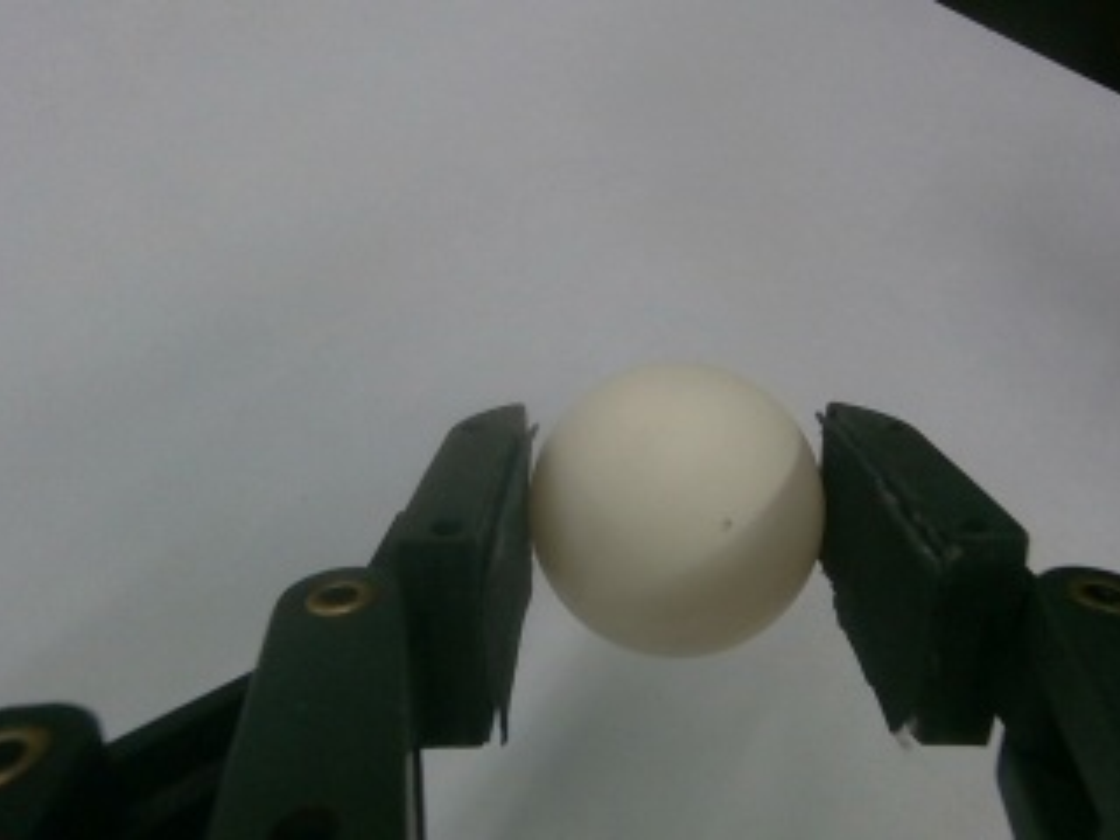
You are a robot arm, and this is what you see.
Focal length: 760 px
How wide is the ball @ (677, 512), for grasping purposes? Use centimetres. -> 3.4 cm
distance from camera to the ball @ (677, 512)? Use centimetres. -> 7.9 cm
